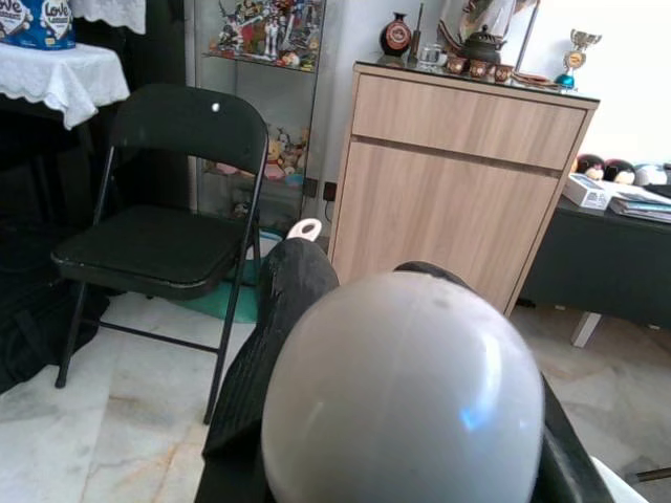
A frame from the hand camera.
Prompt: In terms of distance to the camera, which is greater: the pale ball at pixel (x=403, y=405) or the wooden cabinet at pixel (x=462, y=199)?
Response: The wooden cabinet.

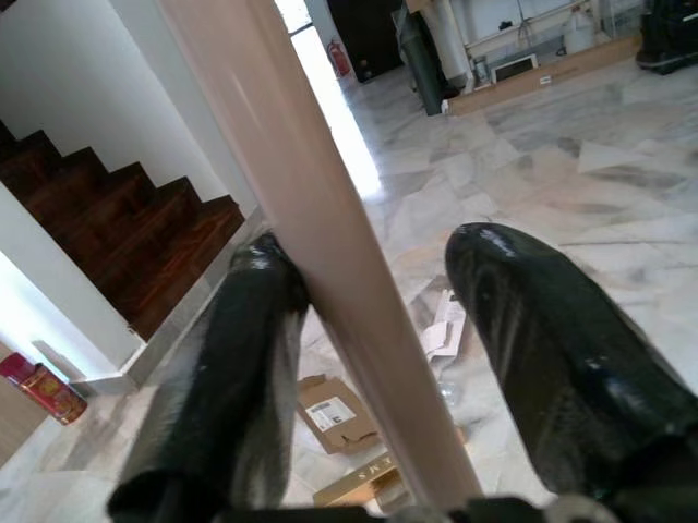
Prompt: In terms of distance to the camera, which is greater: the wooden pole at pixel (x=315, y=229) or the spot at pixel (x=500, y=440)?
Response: The spot at pixel (x=500, y=440).

